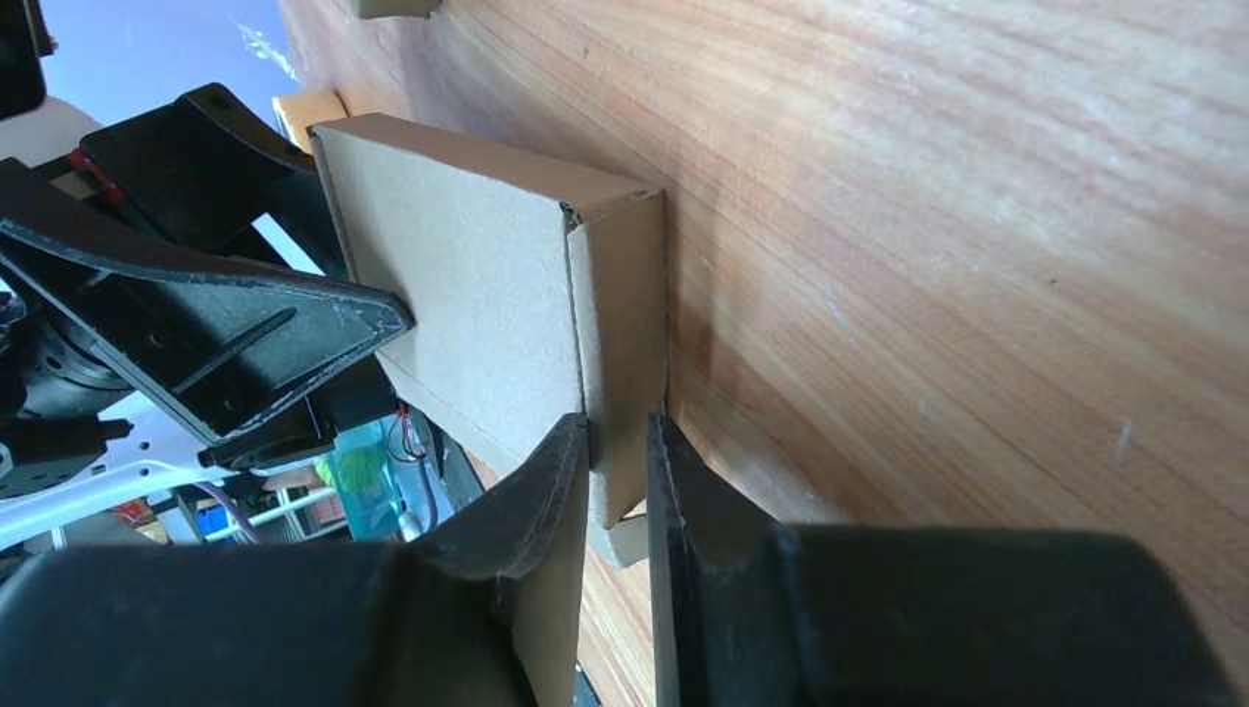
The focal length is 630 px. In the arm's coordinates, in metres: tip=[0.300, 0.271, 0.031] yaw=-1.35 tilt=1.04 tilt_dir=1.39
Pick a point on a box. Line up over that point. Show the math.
Box: at (505, 234)
Spot straight below the gripper: (606, 421)
Error right in the image ≈ -0.022 m
Error up in the image ≈ 0.042 m
Image right, in the arm's axes = (cos(yaw), sin(yaw)) = (cos(-1.35), sin(-1.35)) = (0.219, -0.976)
Image up, in the arm's axes = (-sin(yaw), cos(yaw)) = (0.976, 0.219)
Move = error right × image right + error up × image up = -0.022 × (0.219, -0.976) + 0.042 × (0.976, 0.219) = (0.036, 0.031) m
Goal = tip + move = (0.300, 0.271) + (0.036, 0.031) = (0.336, 0.302) m
Distance to move = √(0.036² + 0.031²) = 0.048 m
Lined up before the move (within 0.02 m)? 0.048 ≥ 0.02, so no
